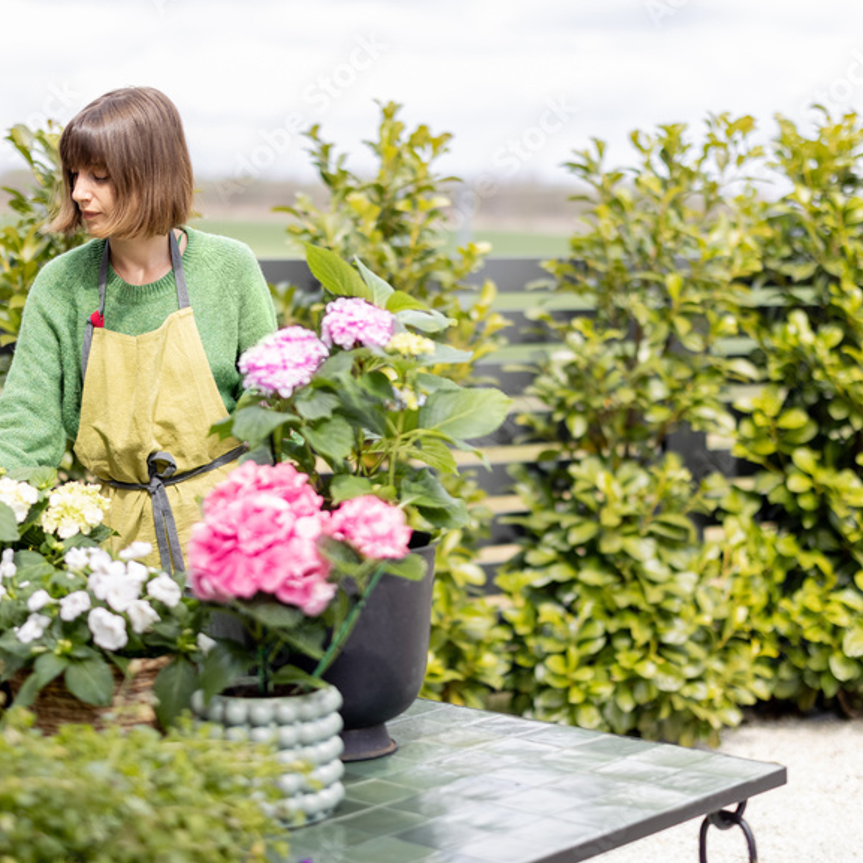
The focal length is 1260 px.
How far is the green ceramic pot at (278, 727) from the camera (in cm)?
137.9
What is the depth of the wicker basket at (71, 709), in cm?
149.7
